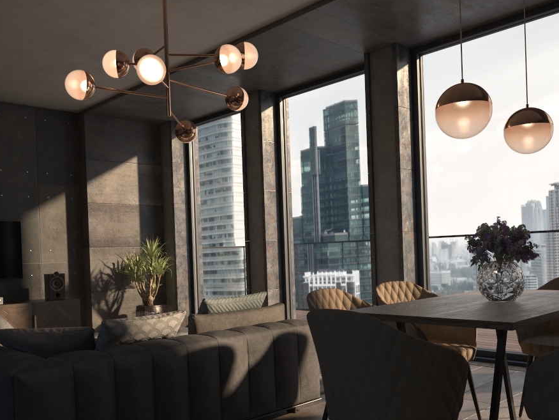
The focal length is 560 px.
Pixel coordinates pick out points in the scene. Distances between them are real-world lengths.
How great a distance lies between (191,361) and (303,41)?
352cm

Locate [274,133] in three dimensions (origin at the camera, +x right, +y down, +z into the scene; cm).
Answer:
(-6, -93, 703)

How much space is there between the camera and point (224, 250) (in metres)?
7.81

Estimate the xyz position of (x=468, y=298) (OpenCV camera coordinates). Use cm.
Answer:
(98, 46, 290)

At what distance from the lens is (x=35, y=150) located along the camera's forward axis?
24.2 ft

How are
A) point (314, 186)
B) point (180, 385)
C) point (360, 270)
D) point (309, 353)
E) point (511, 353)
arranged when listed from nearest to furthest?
point (180, 385) → point (309, 353) → point (511, 353) → point (360, 270) → point (314, 186)

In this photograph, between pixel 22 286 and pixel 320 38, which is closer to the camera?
pixel 320 38

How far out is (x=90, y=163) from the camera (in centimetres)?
769

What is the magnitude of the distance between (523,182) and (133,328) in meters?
3.62

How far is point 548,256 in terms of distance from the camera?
15.6 ft

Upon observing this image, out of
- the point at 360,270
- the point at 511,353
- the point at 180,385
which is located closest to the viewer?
the point at 180,385

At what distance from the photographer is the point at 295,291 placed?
6.82 meters

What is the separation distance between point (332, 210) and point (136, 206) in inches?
124

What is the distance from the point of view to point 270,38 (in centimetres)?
532

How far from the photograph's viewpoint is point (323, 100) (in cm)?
659

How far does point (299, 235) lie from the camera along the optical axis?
6.80 m

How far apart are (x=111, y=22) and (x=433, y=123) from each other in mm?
3093

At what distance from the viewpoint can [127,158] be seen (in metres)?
8.09

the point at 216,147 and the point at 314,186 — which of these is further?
the point at 216,147

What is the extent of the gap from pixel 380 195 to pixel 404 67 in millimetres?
1252

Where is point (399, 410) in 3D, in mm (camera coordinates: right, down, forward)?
(406, 677, 1865)

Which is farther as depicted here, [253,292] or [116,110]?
[116,110]

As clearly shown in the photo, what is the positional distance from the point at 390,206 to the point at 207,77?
8.17 feet
